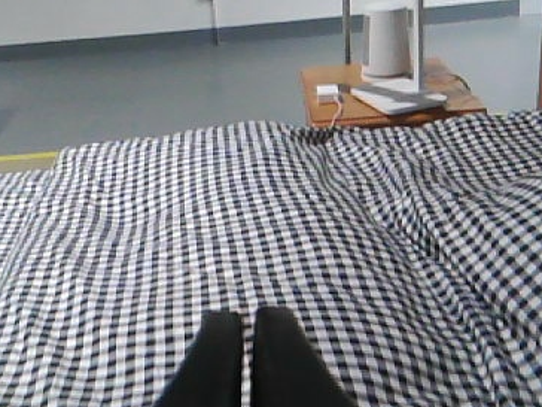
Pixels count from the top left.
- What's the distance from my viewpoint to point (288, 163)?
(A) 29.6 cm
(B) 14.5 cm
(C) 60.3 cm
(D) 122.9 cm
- D
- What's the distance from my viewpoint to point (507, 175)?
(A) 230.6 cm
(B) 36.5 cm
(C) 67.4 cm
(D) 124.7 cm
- D
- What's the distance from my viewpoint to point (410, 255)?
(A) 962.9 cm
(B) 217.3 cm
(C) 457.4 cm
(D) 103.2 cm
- D
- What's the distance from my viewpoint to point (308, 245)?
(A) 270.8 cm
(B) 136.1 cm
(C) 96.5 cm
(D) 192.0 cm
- C
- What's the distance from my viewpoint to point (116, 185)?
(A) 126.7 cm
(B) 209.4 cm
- A
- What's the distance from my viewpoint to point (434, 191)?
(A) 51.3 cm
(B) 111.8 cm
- B
